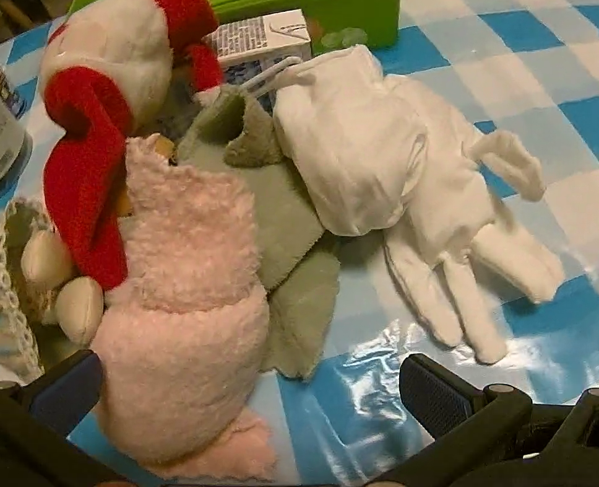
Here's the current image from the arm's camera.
* **3D distance between the spot at pixel (287, 25) and the barcode-printed carton located at (260, 43) (meters):** 0.022
* **d(the spot at pixel (94, 276), the spot at pixel (422, 92)) (meters):** 0.178
* **depth gap the barcode-printed carton located at (260, 43) vs the spot at pixel (517, 420) (meters):** 0.149
* **the spot at pixel (436, 302) range from camera (meters):** 0.199
* **the spot at pixel (517, 420) to the spot at pixel (493, 409) dist (meters):** 0.006
* **the spot at pixel (422, 92) depth estimate (meters):** 0.222
* **viewer distance to the spot at pixel (287, 25) (meters):** 0.235
* **range to the spot at pixel (493, 409) (meters):** 0.081
